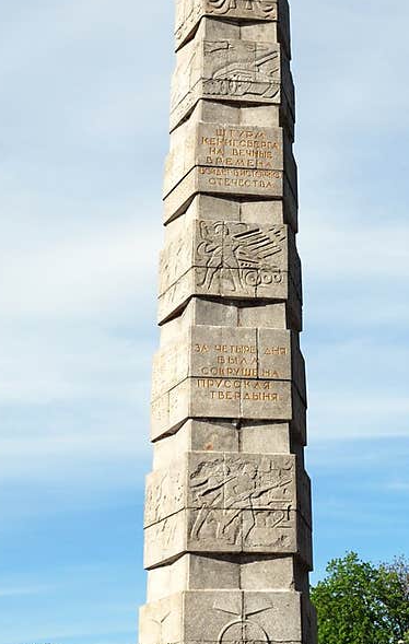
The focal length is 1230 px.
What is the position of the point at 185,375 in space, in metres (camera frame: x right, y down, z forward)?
(-0.25, 0.73, 16.89)

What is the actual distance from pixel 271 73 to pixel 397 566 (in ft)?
147

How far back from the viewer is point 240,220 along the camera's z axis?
17.8 m

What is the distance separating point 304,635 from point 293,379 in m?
3.43

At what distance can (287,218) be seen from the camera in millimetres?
18321

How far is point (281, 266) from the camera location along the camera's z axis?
57.7ft

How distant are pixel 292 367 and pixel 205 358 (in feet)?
4.18

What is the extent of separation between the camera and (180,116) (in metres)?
19.0

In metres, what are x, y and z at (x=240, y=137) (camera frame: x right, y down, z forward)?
(0.53, -2.76, 18.20)

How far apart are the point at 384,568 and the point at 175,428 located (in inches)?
1726

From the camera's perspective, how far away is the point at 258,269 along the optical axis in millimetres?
17521

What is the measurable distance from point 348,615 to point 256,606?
3999 centimetres

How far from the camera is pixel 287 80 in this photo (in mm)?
19396

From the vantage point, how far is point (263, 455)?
54.0 feet

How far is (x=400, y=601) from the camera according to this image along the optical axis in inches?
2220

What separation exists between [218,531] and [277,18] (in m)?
8.11

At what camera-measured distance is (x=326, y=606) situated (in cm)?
5481

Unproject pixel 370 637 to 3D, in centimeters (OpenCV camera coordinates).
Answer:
(734, 1390, 5450)
